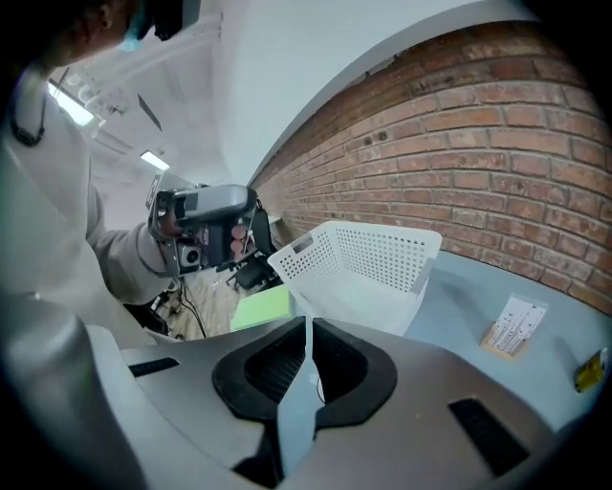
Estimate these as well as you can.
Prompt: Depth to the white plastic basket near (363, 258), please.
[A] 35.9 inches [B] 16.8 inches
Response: [B] 16.8 inches

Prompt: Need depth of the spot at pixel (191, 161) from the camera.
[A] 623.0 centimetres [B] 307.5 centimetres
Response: [B] 307.5 centimetres

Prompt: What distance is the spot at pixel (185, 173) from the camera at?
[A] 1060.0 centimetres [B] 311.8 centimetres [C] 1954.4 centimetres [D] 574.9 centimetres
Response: [B] 311.8 centimetres

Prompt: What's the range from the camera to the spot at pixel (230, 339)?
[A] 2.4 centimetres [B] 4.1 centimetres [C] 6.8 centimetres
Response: [C] 6.8 centimetres

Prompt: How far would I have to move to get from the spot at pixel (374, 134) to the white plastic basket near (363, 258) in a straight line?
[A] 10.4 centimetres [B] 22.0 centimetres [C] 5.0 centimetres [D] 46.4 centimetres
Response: [D] 46.4 centimetres

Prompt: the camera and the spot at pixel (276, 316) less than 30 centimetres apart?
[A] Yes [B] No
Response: [B] No

